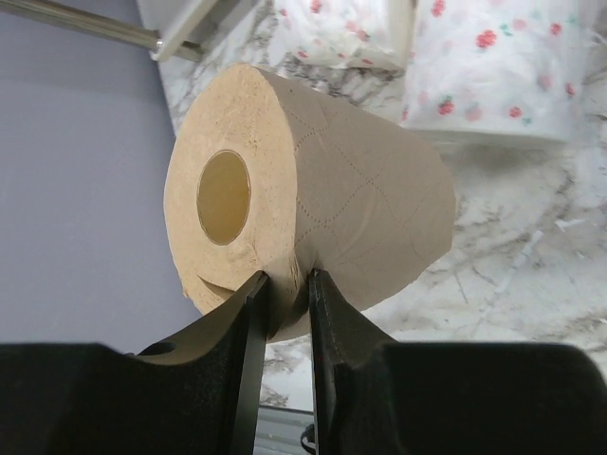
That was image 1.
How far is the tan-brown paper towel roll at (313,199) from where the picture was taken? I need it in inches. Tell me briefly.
That's 5 inches.
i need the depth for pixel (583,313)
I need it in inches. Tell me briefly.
It's about 11 inches away.
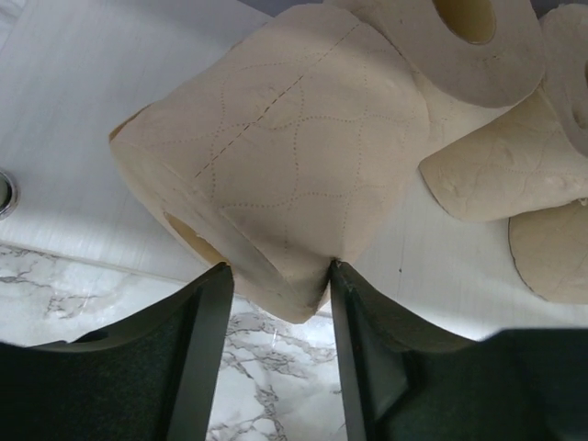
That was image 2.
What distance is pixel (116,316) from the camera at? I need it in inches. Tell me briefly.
Somewhere near 10 inches.
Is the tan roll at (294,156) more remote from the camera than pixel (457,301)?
no
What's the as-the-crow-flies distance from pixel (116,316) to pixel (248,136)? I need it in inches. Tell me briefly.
Approximately 7 inches.
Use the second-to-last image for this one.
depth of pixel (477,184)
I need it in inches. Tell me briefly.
12 inches, roughly.
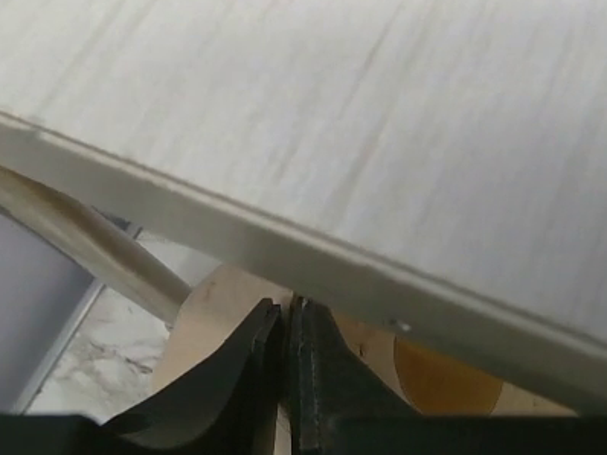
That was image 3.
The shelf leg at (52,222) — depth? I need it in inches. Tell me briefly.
9 inches from the camera.
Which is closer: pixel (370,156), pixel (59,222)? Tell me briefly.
That's pixel (370,156).
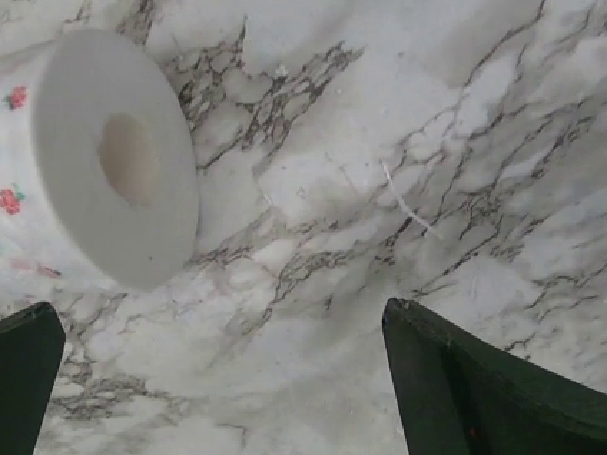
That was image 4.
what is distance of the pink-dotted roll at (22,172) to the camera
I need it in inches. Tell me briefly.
Somewhere near 7 inches.
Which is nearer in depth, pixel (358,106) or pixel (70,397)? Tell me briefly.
Pixel (358,106) is in front.
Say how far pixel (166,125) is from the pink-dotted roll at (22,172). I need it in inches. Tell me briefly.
Straight line: 3 inches.
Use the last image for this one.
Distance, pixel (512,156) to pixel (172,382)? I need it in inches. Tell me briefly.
Close to 8 inches.
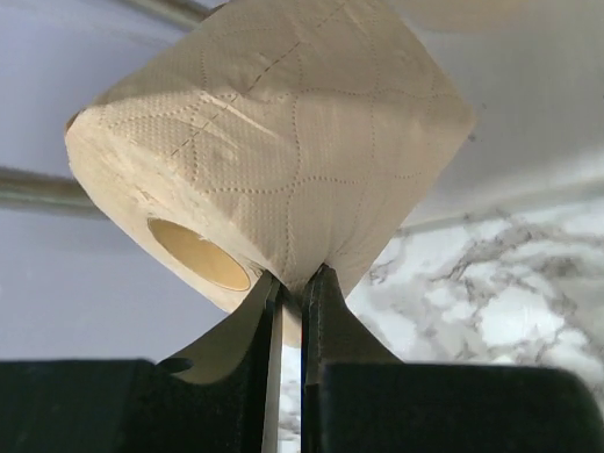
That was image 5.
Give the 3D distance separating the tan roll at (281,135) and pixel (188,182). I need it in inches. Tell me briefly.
Straight line: 1 inch.
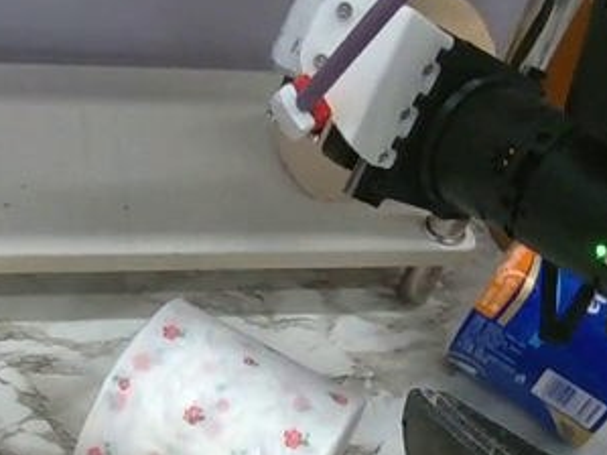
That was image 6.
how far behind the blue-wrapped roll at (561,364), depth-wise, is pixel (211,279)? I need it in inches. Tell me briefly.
4 inches more distance.
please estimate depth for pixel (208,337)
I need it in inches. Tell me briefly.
Depth: 16 inches.
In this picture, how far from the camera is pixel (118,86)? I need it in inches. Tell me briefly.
23 inches or so.
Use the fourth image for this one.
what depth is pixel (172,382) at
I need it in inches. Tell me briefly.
The camera is 12 inches from pixel (172,382).
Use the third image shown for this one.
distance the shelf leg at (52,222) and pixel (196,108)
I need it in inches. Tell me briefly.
Best guess: 7 inches.
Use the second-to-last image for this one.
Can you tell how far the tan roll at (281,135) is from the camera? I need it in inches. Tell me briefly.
I'd estimate 5 inches.
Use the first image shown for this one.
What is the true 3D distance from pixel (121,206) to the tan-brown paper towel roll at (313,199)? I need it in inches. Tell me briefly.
I get 20 inches.
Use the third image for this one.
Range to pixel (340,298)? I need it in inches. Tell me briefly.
Looks like 3 inches.
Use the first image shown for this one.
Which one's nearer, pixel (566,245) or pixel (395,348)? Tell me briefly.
Should be pixel (395,348).
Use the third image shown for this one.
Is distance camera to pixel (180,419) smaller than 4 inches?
yes
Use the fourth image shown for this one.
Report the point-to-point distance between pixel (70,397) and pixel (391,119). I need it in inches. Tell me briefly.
They're about 10 inches apart.
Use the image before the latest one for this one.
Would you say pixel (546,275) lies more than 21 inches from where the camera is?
no
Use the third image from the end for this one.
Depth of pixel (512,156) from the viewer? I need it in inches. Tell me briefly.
Around 9 inches.
